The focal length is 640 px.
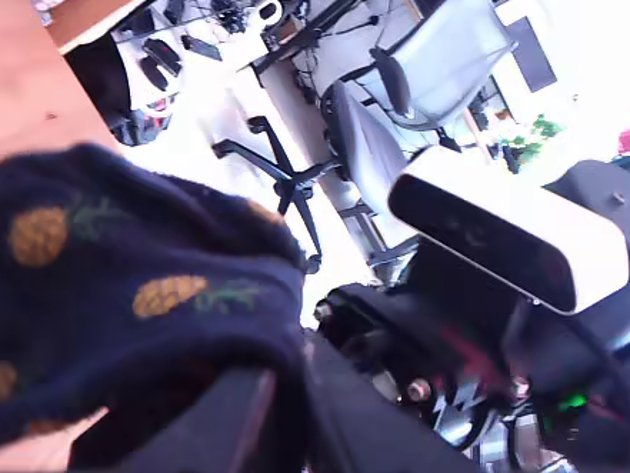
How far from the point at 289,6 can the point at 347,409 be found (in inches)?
92.66

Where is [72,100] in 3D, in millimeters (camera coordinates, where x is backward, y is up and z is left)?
(-620, 134, 240)

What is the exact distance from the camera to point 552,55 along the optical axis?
10.918ft

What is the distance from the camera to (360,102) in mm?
2185

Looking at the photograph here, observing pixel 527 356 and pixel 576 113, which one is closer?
pixel 527 356

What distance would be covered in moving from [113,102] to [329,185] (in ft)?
6.482

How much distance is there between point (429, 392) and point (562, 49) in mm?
3470

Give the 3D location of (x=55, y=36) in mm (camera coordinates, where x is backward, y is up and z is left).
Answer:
(-666, 213, 277)

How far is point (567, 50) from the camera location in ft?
10.859

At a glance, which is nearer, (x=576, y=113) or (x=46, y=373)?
(x=46, y=373)

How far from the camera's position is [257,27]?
2.023m

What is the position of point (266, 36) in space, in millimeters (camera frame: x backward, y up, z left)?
(-2127, 668, 162)

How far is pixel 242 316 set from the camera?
0.115m

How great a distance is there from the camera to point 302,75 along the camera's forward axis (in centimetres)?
312.1

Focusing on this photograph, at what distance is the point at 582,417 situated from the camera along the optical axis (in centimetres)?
27.5

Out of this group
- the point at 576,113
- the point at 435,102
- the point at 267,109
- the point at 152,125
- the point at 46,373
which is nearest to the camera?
the point at 46,373

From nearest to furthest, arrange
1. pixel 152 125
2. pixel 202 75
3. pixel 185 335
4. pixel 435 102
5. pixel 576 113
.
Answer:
pixel 185 335 → pixel 152 125 → pixel 202 75 → pixel 435 102 → pixel 576 113

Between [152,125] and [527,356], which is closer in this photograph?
[527,356]

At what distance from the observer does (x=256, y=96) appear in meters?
2.837

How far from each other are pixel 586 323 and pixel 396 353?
70mm

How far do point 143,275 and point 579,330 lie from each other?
0.171 m

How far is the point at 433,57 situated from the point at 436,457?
198.2 centimetres

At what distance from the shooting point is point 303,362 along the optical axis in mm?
115
